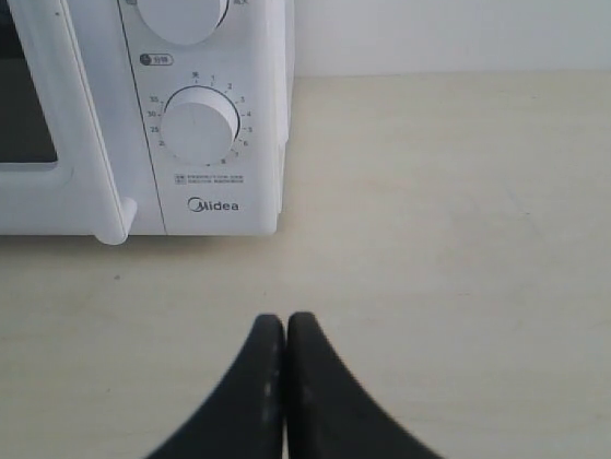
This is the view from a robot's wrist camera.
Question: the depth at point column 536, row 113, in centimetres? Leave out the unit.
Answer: 58.1

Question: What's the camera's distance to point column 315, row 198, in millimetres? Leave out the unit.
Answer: 463

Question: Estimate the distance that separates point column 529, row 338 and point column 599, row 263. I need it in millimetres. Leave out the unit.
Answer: 98

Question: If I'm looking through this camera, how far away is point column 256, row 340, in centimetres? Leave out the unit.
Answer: 10.2

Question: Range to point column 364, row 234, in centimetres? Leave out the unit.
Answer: 42.3

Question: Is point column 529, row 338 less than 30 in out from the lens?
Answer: yes

